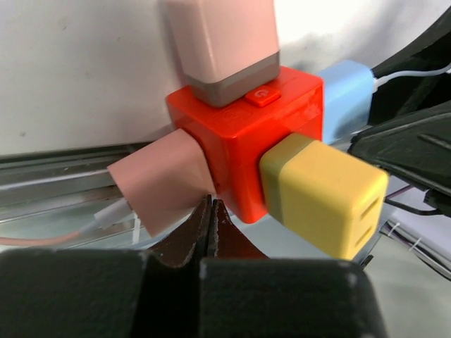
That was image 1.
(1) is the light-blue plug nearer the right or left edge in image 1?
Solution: Right.
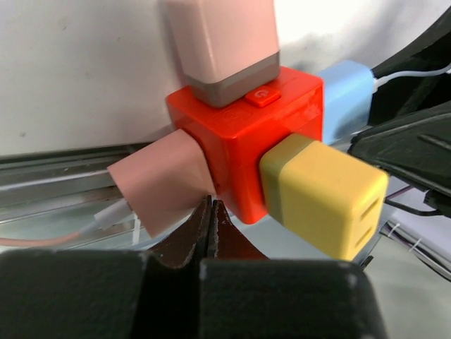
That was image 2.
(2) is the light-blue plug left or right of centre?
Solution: Right.
